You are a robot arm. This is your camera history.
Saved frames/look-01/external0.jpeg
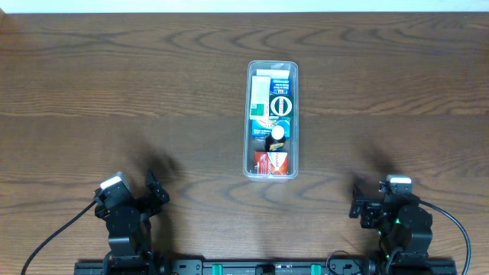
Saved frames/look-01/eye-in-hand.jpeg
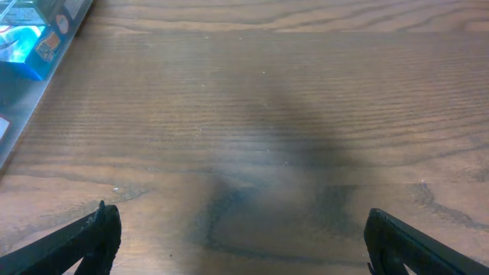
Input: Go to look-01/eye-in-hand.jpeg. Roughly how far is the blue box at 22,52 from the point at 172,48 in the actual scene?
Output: 13.2 centimetres
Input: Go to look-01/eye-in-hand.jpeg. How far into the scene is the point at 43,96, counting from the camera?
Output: 23.4 centimetres
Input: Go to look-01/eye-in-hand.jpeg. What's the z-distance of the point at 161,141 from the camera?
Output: 21.2 centimetres
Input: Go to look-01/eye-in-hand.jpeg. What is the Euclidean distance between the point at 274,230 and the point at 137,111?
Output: 15.7 centimetres
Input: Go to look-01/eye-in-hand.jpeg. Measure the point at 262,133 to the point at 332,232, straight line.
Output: 9.4 centimetres
